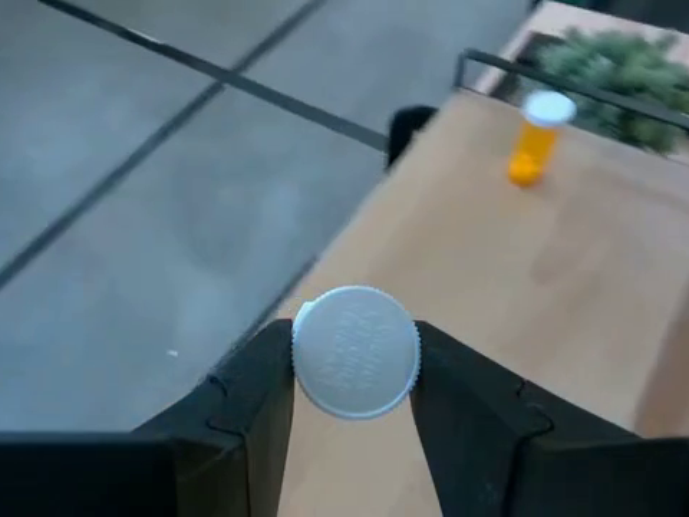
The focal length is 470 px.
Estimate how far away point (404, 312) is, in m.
0.095
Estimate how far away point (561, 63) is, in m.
0.402
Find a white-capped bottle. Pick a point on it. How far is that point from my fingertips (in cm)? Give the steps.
Where the fingertips would meet: at (359, 344), depth ≈ 11.0 cm
White-capped bottle: at (355, 352), depth ≈ 9.4 cm
Forward = object depth - fingertip depth = 9.4 - 11.0 = -1.6 cm
Right of the fingertips ≈ -0.2 cm
Down from the fingertips ≈ -0.1 cm
Distance = √(forward² + right² + down²) = √((-1.6)² + (-0.2)² + (-0.1)²) = 1.6 cm
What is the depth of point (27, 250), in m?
1.616
